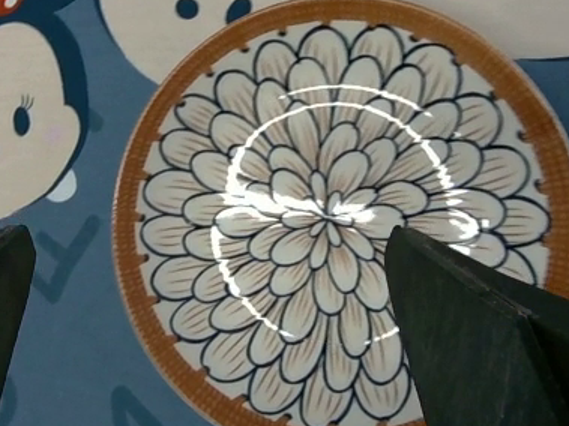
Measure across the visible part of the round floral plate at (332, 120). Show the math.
True span ≈ 20.2 cm
Opposite edges: (176, 389), (501, 54)
Span in pixels = √((501 − 176)² + (389 − 54)²) = 467 px
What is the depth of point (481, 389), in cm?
9.5
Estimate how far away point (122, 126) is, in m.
0.343
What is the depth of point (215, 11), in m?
0.334
